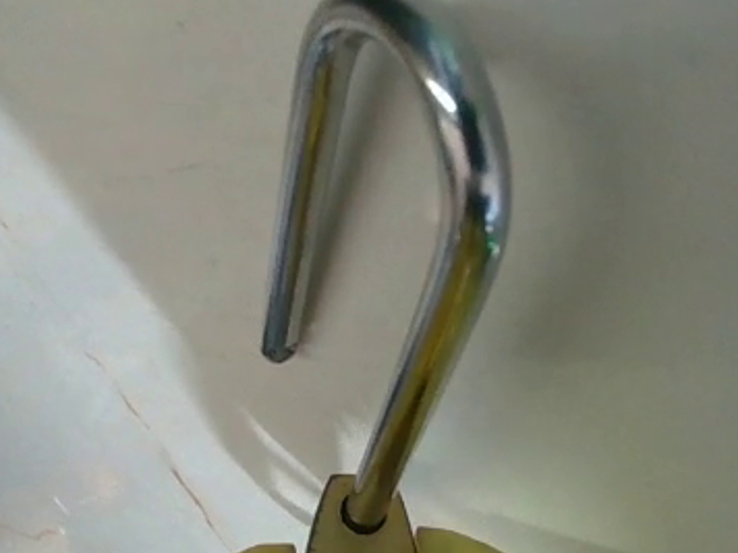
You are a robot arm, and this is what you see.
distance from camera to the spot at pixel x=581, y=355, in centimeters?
Looks like 7.2 cm.
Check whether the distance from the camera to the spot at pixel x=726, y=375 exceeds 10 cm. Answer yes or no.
No
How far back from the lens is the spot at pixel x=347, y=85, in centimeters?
That's 6.8 cm.
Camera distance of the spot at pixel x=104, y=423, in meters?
0.139 m or so.
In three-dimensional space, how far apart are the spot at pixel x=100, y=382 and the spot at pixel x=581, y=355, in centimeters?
Close to 8.6 cm.
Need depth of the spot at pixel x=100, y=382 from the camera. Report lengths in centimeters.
13.0 cm, roughly.
